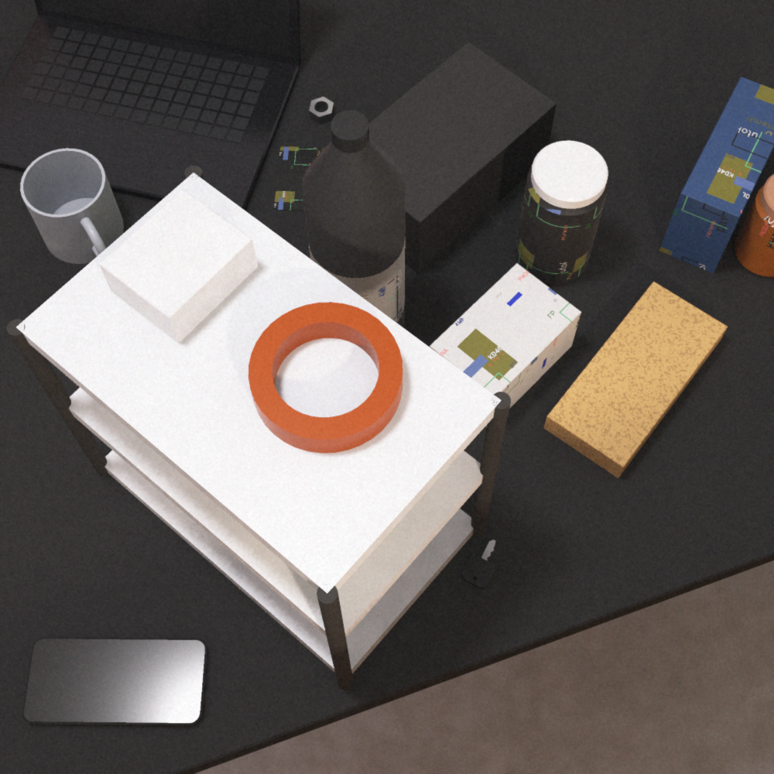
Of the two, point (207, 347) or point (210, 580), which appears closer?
point (207, 347)

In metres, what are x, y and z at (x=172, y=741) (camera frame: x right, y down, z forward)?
(-0.187, 0.308, 0.978)

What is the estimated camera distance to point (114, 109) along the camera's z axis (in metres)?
1.275

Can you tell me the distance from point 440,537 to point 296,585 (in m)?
0.196

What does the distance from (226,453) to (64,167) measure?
0.526 meters

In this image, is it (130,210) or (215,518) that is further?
(130,210)

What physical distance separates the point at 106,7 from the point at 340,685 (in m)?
0.823

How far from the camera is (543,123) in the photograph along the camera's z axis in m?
1.177

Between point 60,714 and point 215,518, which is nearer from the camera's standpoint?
point 215,518

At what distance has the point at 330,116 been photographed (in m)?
1.273

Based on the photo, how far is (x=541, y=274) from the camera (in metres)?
1.162

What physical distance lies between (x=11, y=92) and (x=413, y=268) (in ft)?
1.690

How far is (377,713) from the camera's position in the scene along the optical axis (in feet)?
5.885

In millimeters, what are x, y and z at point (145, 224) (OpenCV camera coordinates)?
(-179, -121, 836)

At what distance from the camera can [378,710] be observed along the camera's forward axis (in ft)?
5.892

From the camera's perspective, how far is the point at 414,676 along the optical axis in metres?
1.001

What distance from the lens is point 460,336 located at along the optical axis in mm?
1074
